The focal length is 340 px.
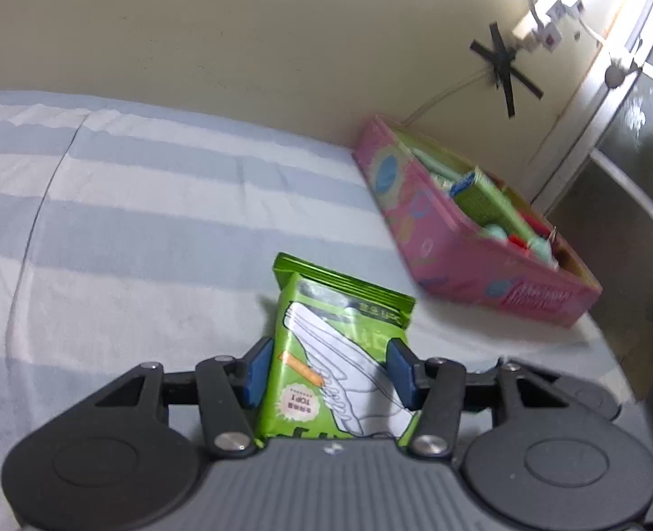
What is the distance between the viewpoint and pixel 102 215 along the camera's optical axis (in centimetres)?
17.8

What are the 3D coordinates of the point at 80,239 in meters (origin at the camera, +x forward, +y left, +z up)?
(0.157, 0.145, 0.016)

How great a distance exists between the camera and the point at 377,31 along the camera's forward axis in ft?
1.187

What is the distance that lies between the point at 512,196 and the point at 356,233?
405 millimetres

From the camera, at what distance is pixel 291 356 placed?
128 mm

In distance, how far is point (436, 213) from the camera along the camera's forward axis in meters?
0.264

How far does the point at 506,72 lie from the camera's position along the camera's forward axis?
1.468ft

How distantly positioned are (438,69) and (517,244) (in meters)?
0.301

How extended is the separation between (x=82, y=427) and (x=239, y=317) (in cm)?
12.2

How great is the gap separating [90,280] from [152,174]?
118 millimetres

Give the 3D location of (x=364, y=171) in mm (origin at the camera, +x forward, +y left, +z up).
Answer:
(424, -49, 123)

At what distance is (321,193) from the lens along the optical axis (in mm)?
323

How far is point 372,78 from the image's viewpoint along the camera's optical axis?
0.414m

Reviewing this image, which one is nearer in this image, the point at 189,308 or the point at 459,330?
the point at 189,308

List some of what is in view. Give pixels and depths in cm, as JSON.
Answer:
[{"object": "striped bed sheet", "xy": [137, 257], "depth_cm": 17.0}, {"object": "green snack packet", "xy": [335, 351], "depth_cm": 13.8}, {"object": "pink tin", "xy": [470, 252], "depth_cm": 24.7}]

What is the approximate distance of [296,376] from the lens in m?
0.122

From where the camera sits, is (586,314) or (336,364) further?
(586,314)

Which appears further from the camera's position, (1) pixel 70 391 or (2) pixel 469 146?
(2) pixel 469 146
